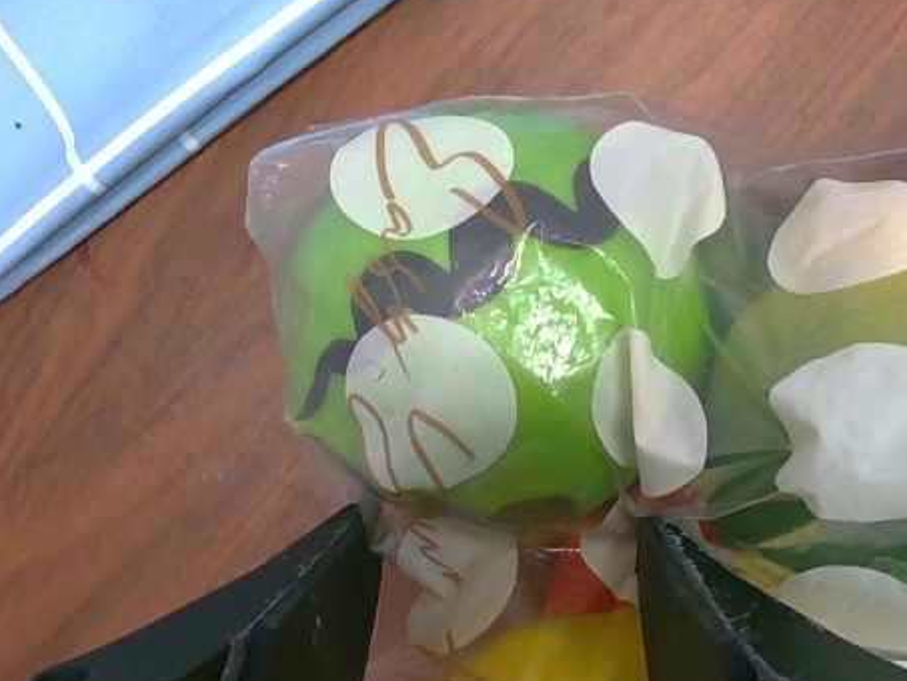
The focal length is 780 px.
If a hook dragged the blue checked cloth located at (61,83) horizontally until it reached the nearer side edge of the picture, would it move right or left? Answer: left
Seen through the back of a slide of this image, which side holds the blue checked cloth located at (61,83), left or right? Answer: right
